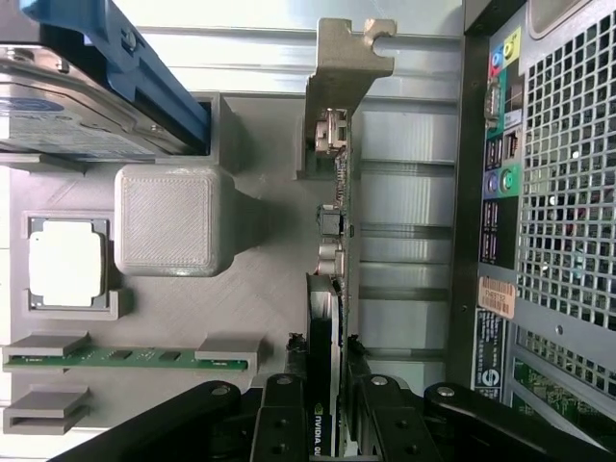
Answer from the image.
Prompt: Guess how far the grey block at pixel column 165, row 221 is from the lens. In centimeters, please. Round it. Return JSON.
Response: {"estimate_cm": 9}

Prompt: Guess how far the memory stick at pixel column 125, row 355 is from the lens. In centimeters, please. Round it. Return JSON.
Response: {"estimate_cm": 22}

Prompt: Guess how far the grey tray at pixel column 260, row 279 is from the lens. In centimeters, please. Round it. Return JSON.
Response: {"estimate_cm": 24}

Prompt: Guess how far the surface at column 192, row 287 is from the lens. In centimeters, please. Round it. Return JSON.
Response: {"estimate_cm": 24}

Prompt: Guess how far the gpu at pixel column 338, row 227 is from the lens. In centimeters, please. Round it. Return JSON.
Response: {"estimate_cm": 14}

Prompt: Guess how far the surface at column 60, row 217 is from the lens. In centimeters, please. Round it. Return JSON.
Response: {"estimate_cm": 22}

